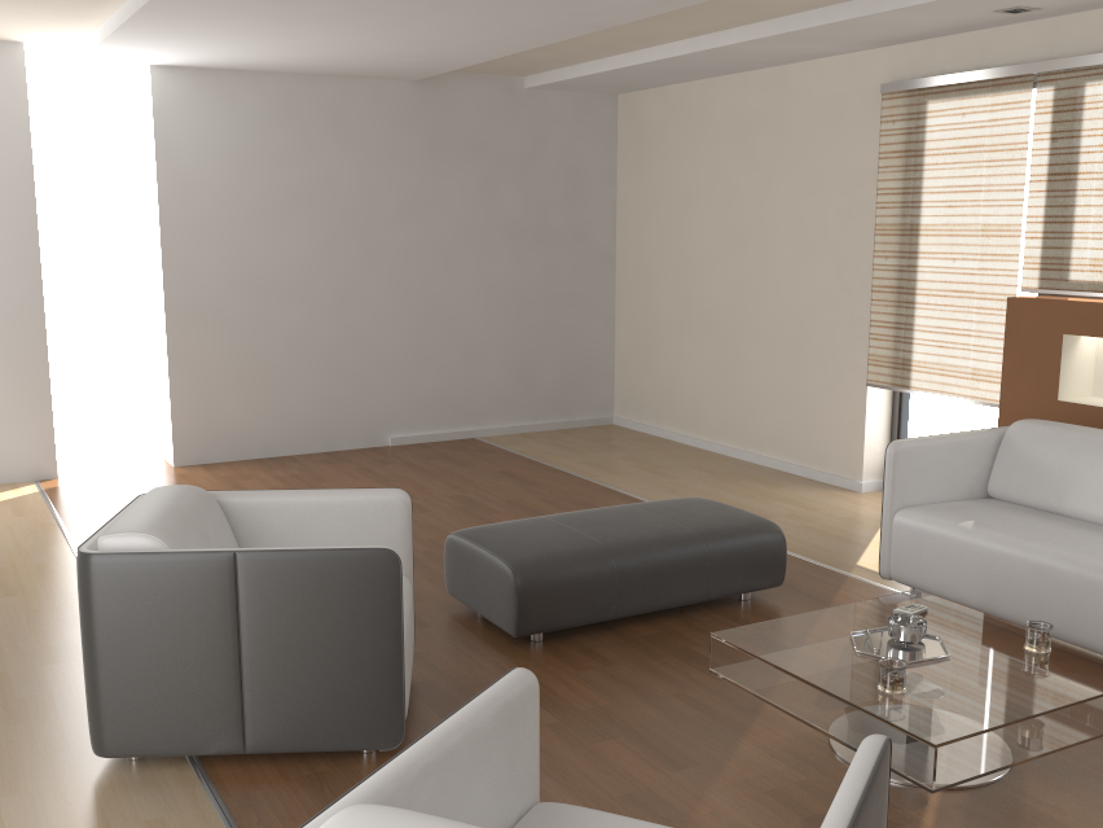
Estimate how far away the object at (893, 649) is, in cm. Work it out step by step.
Opposite edges: (851, 637), (950, 655)
True span ~ 30.4 cm
Span in pixels = sqrt((950 - 851)**2 + (655 - 637)**2) = 101 px
Focal length ~ 1150 px
Depth = focal length * true span / span in pixels = 1150 * 30.4 / 101 = 346.1 cm
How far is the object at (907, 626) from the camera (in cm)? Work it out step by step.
Opposite edges: (888, 626), (926, 626)
True span ~ 11.8 cm
Span in pixels = 926 - 888 = 38 px
Depth = focal length * true span / span in pixels = 1150 * 11.8 / 38 = 357.1 cm
